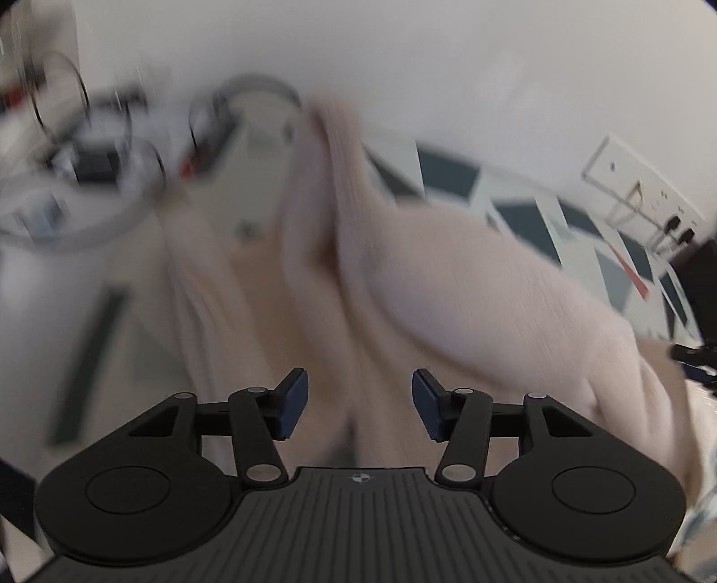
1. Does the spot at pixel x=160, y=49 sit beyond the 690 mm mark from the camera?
no
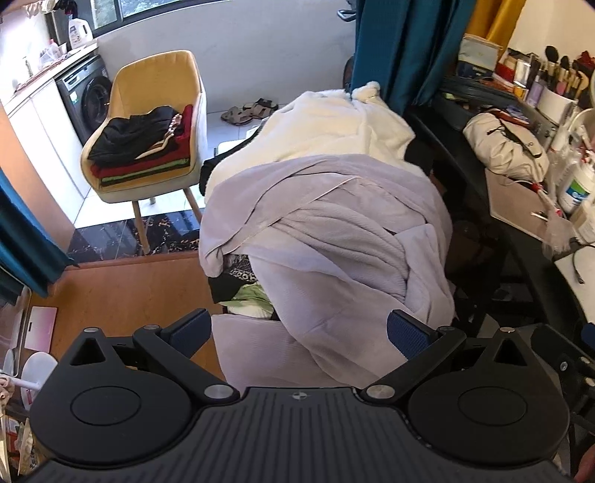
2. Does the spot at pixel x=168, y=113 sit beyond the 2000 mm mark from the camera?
no
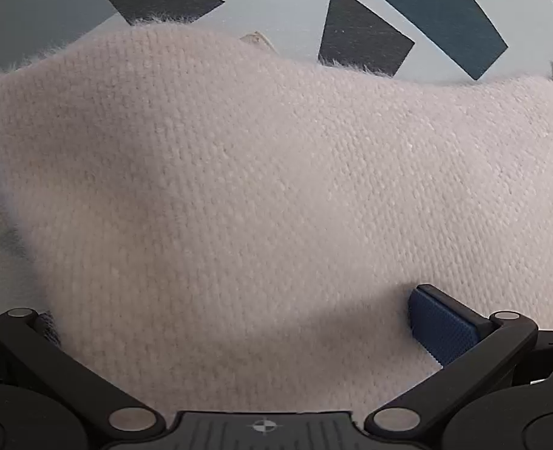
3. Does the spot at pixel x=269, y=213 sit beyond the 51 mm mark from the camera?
yes
